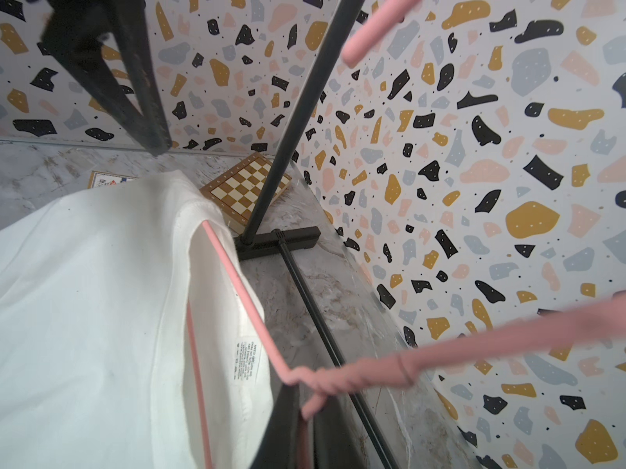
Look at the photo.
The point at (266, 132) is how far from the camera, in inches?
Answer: 31.4 in.
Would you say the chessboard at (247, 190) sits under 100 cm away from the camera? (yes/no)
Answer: Yes.
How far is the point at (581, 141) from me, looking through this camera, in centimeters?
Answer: 38.3 cm.
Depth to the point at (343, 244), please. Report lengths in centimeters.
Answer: 72.8 cm.
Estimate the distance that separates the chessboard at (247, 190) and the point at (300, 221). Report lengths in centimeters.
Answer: 15.3 cm.
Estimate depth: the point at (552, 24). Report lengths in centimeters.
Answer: 38.9 cm.
